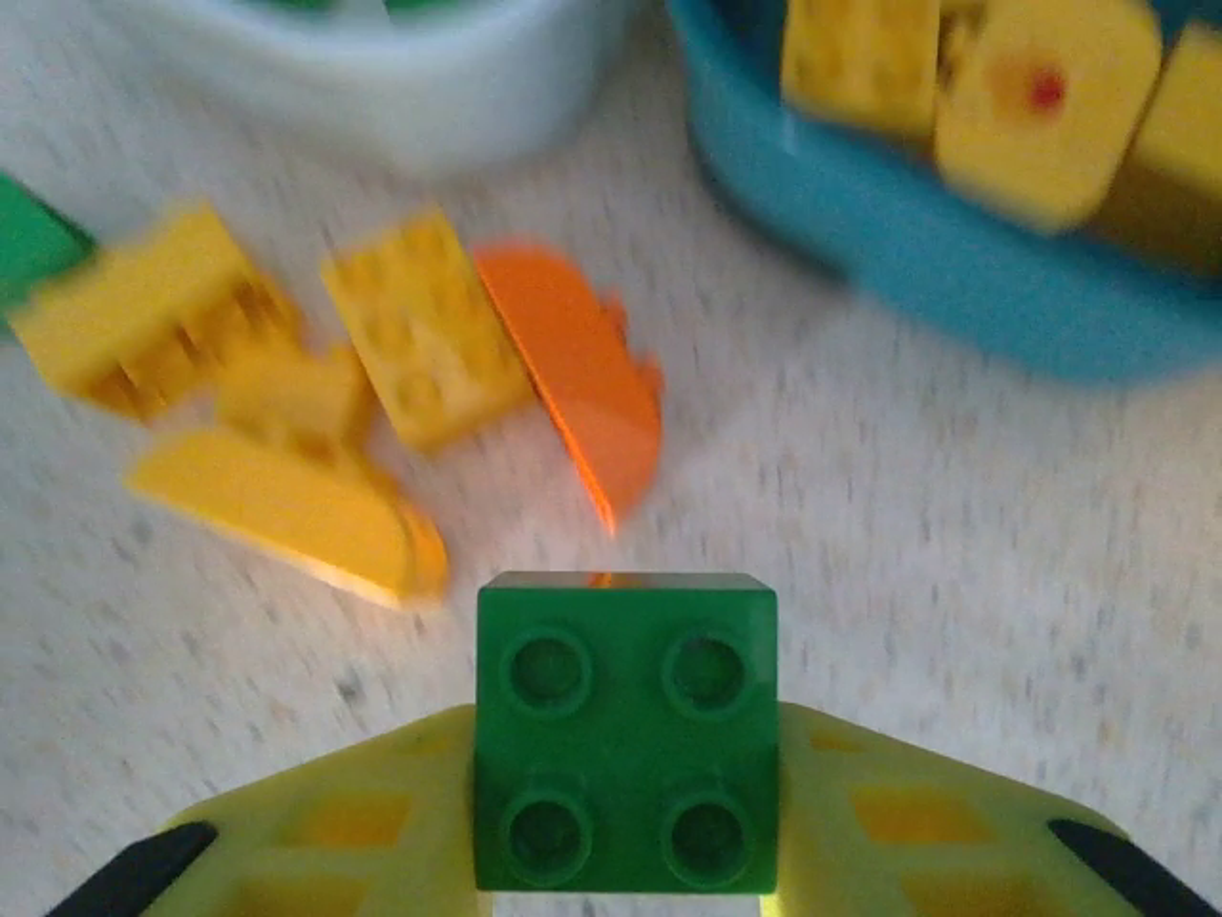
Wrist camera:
Would the NumPy slice img[:, img.shape[1] // 2:] include the yellow brick at x=860, y=58?
Yes.
If the frame were rotated by one half-turn, where would the yellow brick at x=860, y=58 sit relative to the small yellow block at x=337, y=524, right or left?
Left.
